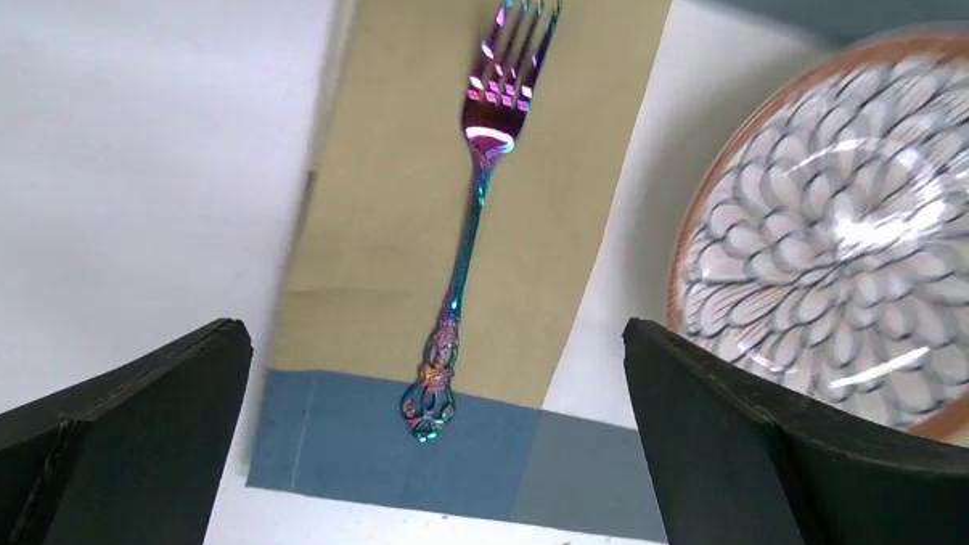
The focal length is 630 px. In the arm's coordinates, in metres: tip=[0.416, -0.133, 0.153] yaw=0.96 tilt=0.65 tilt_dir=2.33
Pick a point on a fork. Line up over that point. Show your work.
Fork: pixel (503, 77)
Where the gripper would land: (402, 229)
Error right in the picture ≈ 0.042 m
Error up in the picture ≈ 0.061 m
Picture right, in the arm's axes = (cos(yaw), sin(yaw)) = (cos(0.96), sin(0.96)) = (0.574, 0.819)
Picture up, in the arm's axes = (-sin(yaw), cos(yaw)) = (-0.819, 0.574)
Move = error right · picture right + error up · picture up = 0.042 · (0.574, 0.819) + 0.061 · (-0.819, 0.574) = (-0.026, 0.069) m
New position = tip + move = (0.416, -0.133) + (-0.026, 0.069) = (0.390, -0.064) m
Length of the move = √((-0.026)² + 0.069²) = 0.074 m
Lined up before moving (within 0.02 m)? 0.074 ≥ 0.02, so no
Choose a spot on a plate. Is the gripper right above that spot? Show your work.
Plate: pixel (820, 264)
Where the gripper would land: (402, 229)
Error right in the picture ≈ 0.197 m
Error up in the picture ≈ -0.023 m
Picture right, in the arm's axes = (cos(yaw), sin(yaw)) = (cos(0.96), sin(0.96)) = (0.574, 0.819)
Picture up, in the arm's axes = (-sin(yaw), cos(yaw)) = (-0.819, 0.574)
Move = error right · picture right + error up · picture up = 0.197 · (0.574, 0.819) + (-0.023) · (-0.819, 0.574) = (0.132, 0.148) m
New position = tip + move = (0.416, -0.133) + (0.132, 0.148) = (0.548, 0.015) m
Length of the move = √(0.132² + 0.148²) = 0.198 m
Lined up (within 0.02 m)? 0.198 ≥ 0.02, so no
